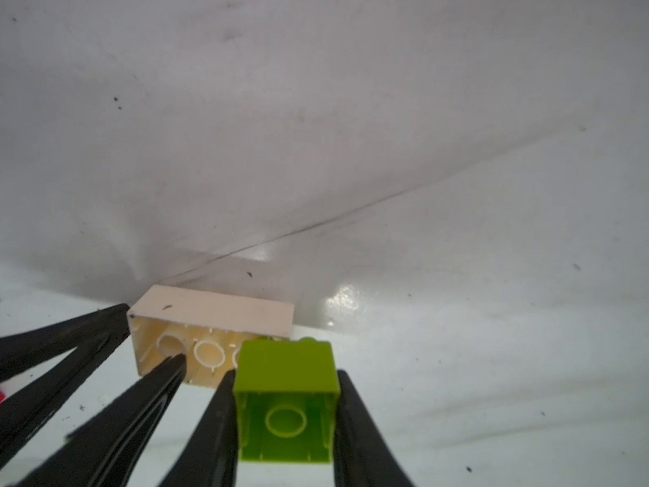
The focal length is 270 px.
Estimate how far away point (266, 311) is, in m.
0.112
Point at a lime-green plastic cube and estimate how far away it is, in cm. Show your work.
Location: (286, 386)
Edge pixels: (235, 400), (337, 400)
Span in pixels = 337 - 235 = 102 px
True span ≈ 3.0 cm
Depth = focal length · true span / span in pixels = 270 · 3.0 / 102 = 7.9 cm
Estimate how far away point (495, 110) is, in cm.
8.6
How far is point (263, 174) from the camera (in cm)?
10.2
